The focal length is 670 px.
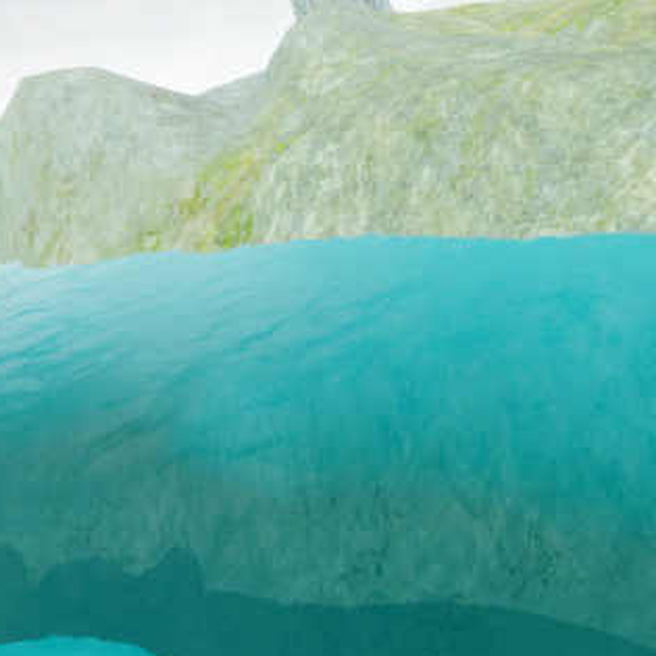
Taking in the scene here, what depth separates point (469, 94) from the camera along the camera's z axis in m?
20.0

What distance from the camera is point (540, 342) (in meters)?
15.2

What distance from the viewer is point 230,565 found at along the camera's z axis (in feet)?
63.1

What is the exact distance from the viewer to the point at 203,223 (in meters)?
26.9

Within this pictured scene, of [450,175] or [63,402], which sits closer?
[450,175]

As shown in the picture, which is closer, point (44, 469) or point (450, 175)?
point (450, 175)

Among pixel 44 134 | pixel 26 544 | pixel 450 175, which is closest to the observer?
pixel 450 175

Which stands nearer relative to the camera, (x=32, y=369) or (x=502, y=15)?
(x=32, y=369)

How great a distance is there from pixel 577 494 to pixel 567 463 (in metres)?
0.61

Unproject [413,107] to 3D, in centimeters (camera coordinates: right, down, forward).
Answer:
(289, -751, 2144)

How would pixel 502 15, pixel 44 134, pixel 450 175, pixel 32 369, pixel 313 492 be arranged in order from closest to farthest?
pixel 313 492, pixel 450 175, pixel 32 369, pixel 502 15, pixel 44 134

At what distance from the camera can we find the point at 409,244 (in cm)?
1985

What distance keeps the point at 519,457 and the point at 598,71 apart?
11.3 metres

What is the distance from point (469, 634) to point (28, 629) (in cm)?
1408

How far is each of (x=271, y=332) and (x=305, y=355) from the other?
239 cm

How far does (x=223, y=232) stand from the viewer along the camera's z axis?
82.7 ft

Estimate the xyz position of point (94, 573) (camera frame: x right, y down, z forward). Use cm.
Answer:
(-696, 718, 2340)

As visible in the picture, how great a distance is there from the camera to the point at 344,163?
2272 cm

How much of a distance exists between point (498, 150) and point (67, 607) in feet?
61.9

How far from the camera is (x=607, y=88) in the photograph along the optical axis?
17.4 metres

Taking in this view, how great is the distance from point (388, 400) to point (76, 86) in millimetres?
25950

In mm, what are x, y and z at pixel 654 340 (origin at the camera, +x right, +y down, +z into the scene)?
(6864, 229, 13559)

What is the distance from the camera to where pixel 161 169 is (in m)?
29.3
